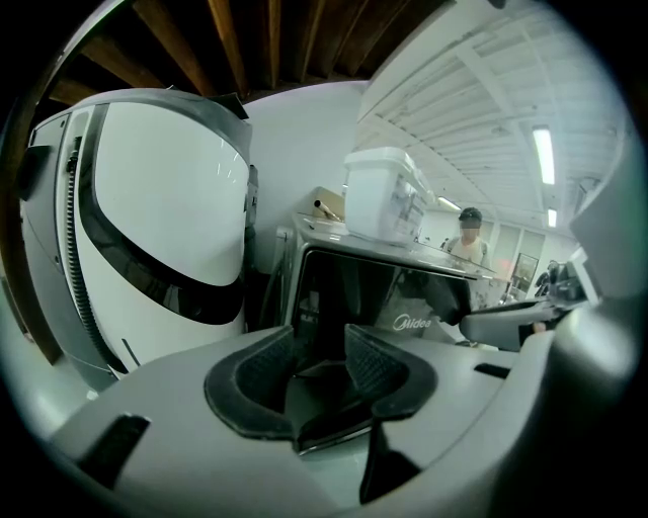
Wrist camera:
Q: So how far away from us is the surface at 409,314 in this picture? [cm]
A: Approximately 12.6 cm
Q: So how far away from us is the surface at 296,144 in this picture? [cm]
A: Approximately 122.1 cm
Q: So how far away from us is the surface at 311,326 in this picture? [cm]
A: Approximately 12.0 cm
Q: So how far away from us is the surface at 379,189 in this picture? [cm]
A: Approximately 14.9 cm
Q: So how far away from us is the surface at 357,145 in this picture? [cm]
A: Approximately 284.0 cm
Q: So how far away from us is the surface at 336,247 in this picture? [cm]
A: Approximately 10.4 cm
